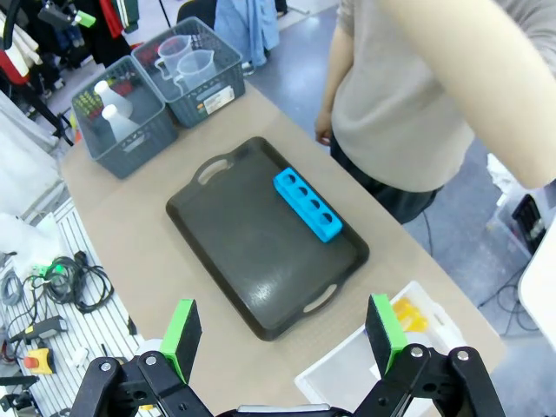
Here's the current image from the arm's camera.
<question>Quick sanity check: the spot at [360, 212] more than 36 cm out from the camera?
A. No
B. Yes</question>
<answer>B. Yes</answer>
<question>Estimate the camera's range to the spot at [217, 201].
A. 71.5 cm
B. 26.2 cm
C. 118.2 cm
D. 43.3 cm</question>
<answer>A. 71.5 cm</answer>
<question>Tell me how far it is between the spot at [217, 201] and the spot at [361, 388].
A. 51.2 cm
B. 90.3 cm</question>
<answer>A. 51.2 cm</answer>
